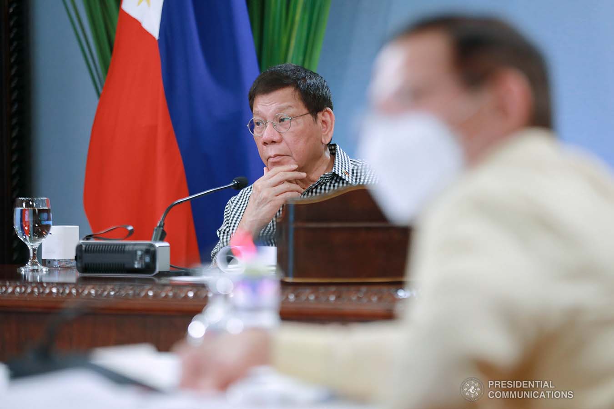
Q1. Measure how much further back the drinking glass located at <32, 226> is relative to point <453, 257>. (Unit: m) Just the number.
A1. 1.04

Q2. Estimate, in the real 3D scene, the distance from the eyeglasses located at <276, 122> to the microphone located at <160, 226>. (Unit: m) Just the number.
A2. 0.67

Q3. The drinking glass located at <32, 226> from the white face mask located at <409, 162>, distance, in m? Just the number.
A3. 1.18

Q4. Work out how far the eyeglasses located at <276, 122> is from the camera's viewpoint. (Unit: m) Just the number.
A4. 2.69

